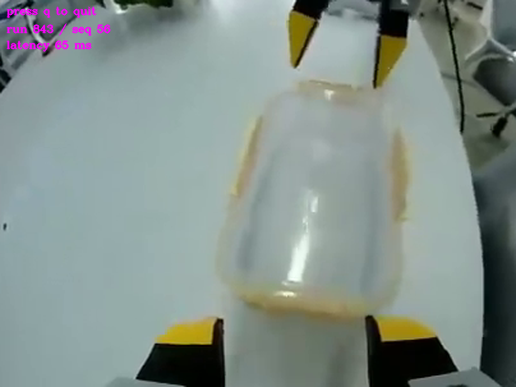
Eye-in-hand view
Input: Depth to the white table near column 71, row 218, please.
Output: Close to 25.8 cm.
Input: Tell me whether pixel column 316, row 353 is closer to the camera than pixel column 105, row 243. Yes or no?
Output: yes
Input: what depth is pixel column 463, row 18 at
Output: Looks like 206.4 cm.
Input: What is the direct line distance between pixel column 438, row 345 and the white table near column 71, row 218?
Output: The distance is about 33.7 cm.
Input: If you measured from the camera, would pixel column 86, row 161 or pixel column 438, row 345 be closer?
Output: The nearer one is pixel column 438, row 345.
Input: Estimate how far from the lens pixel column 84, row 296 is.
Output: 21.1 cm or so.
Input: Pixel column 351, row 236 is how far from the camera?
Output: It's 22.0 cm away.
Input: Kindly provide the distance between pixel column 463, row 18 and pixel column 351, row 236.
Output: They're about 370.1 cm apart.
